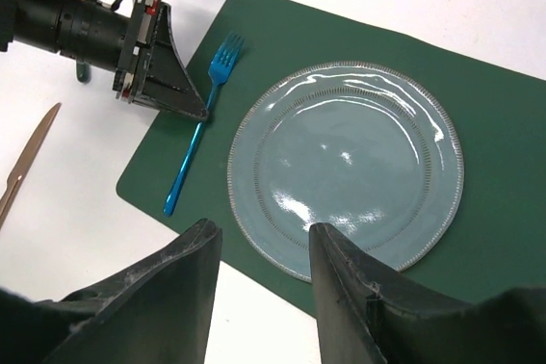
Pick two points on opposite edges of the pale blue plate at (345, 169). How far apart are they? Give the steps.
Physical size ≈ 22.3 cm
Edge pixels: (228, 184), (461, 154)
Apparent size = √((461 - 228)² + (184 - 154)²) = 235 px
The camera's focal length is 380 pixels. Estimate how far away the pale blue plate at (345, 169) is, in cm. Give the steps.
Distance = focal length × physical size / apparent size = 380 × 22.3 / 235 = 36.1 cm
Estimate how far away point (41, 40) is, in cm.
34.3
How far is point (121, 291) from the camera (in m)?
0.076
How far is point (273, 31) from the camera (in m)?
0.444
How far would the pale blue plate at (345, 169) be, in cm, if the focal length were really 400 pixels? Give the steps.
Distance = focal length × physical size / apparent size = 400 × 22.3 / 235 = 38.0 cm
